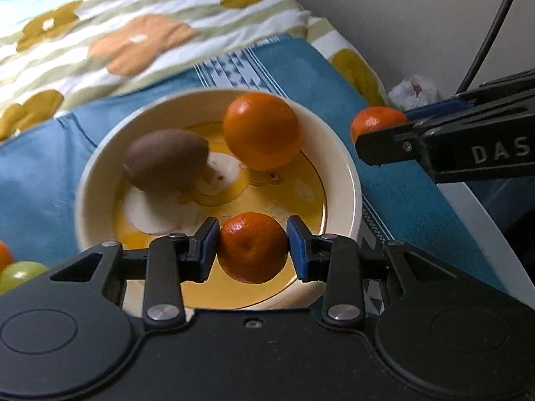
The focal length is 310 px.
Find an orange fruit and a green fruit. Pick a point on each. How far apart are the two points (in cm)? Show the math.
Orange fruit: at (253, 243), depth ≈ 12.6 cm
Green fruit: at (18, 273), depth ≈ 14.5 cm
Gap in the image plane ≈ 15.9 cm
Depth gap = 14.5 − 12.6 = 1.9 cm
Total distance = √(gap in the image plane² + depth gap²) = √(15.9² + 1.9²) = 16.0 cm
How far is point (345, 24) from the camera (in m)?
0.932
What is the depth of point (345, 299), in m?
0.066
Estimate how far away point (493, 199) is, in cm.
32.8
